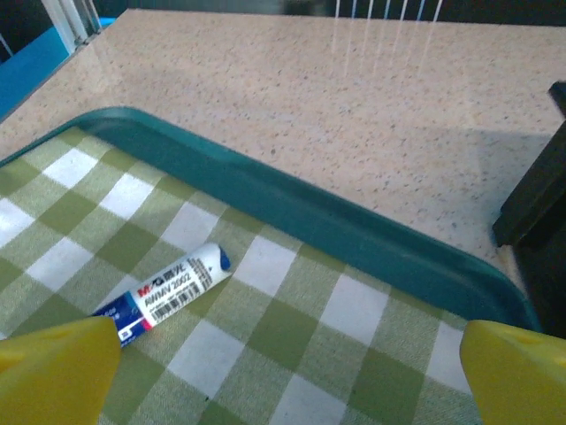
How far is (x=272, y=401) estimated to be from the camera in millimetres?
135

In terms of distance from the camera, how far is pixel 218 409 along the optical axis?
0.438ft

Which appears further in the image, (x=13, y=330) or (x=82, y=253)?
(x=82, y=253)

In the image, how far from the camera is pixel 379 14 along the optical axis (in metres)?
0.389

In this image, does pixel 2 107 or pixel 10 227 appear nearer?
pixel 10 227

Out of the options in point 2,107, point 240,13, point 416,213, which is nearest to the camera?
point 416,213

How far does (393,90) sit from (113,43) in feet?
0.955

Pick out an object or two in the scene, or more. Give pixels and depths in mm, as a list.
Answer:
- checked cloth (293,354): 147 mm
- teal tray (293,208): 203 mm

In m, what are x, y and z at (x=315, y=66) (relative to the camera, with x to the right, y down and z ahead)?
(0.030, -0.136, 0.322)

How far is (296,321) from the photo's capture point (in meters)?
0.155

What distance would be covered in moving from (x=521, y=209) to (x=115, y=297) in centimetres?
20.3

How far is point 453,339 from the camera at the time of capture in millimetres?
146

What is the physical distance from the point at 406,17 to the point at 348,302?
0.365m

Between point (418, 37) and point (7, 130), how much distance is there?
0.390 metres

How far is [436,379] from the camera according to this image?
0.137 metres

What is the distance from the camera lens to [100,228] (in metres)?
0.191

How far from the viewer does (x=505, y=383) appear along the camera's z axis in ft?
0.247

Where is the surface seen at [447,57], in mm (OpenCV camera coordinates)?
(161, -150, 332)
